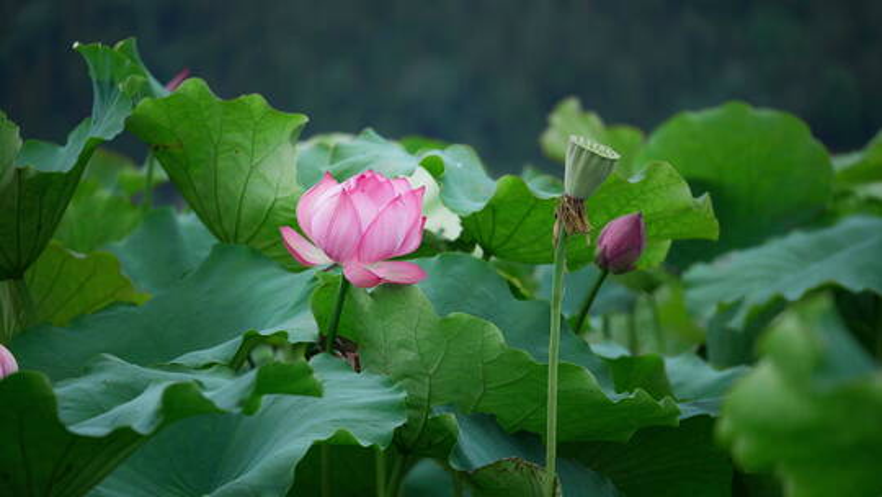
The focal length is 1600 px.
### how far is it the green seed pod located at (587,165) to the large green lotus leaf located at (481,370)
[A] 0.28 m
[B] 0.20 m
[A]

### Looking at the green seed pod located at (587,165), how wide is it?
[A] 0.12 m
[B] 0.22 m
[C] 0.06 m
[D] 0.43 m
[C]

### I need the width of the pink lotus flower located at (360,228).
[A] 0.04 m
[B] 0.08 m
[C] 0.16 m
[C]

